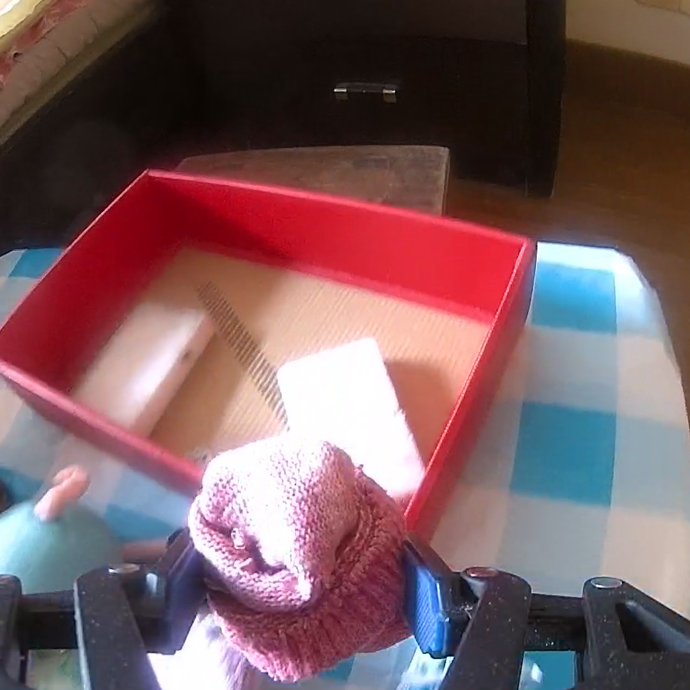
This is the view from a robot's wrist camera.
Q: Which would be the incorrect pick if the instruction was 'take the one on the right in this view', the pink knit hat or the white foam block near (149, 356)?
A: the white foam block
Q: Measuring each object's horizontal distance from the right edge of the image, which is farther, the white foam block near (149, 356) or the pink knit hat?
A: the white foam block
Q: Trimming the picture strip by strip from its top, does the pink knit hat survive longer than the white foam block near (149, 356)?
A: yes
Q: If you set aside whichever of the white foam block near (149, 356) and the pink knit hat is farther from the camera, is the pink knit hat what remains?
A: yes
